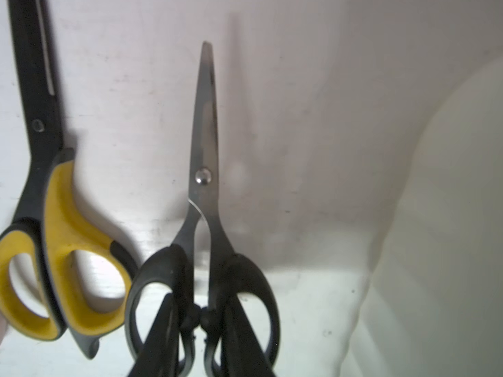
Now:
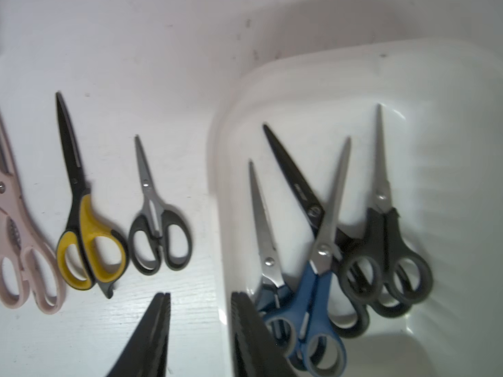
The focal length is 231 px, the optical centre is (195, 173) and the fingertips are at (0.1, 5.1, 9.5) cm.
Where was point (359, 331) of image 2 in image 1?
out of view
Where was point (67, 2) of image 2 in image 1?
out of view
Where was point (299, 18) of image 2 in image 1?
out of view
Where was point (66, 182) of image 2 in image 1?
[18, 123]
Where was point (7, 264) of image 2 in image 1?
out of view
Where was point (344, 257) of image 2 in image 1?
out of view
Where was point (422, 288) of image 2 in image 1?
out of view
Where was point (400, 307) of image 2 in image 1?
out of view
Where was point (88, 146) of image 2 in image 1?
[81, 49]
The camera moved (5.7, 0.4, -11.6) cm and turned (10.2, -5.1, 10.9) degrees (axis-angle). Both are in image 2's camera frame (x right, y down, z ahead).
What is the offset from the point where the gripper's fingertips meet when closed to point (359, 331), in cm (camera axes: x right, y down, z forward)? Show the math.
Match in image 1: out of view, so can't triangulate
Estimated depth ≈ 18.5 cm
Right of the camera ≈ 13.2 cm
Down from the camera ≈ 11.9 cm
From the fingertips = (right, down, depth) - fingertips = (13.2, 11.9, 18.5) - (0.1, 5.1, 9.5) = (13.1, 6.8, 9.0) cm
Is that point where the fingertips would close? no
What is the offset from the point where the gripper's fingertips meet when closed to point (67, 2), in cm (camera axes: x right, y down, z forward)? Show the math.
Match in image 1: out of view, so can't triangulate
Estimated depth ≈ 20.4 cm
Right of the camera ≈ -11.4 cm
Down from the camera ≈ -14.1 cm
From the fingertips = (right, down, depth) - fingertips = (-11.4, -14.1, 20.4) - (0.1, 5.1, 9.5) = (-11.5, -19.2, 10.9) cm
Is that point where the fingertips would close? no
